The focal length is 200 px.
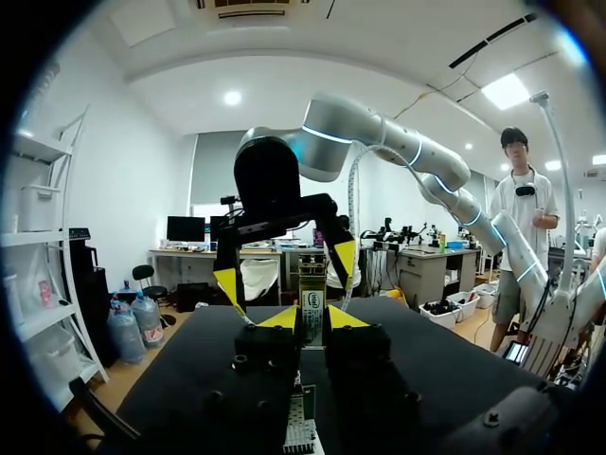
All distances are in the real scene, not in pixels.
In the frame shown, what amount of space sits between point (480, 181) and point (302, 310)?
19.072 ft

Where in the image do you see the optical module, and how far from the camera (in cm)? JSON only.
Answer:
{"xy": [312, 299], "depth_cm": 11.3}

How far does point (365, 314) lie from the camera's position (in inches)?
21.63

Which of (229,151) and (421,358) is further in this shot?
(229,151)

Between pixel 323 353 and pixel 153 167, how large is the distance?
286.1 centimetres

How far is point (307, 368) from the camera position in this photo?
0.31 m

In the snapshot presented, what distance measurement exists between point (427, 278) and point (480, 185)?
13.430 ft

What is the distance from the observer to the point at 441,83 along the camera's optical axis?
4.568 ft

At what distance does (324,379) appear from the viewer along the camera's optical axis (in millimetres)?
279

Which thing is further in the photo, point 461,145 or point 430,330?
point 461,145

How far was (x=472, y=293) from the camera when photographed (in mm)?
1653

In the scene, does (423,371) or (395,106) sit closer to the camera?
(423,371)

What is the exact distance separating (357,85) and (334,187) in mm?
1669

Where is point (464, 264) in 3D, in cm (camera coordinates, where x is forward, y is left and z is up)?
(186.9, -184.1, -40.0)

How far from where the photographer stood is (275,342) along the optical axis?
7.7 cm

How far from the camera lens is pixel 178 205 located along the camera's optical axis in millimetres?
2689

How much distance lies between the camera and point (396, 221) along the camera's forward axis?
127.31 inches

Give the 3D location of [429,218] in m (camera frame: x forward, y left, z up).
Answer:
(3.324, -2.233, 0.253)
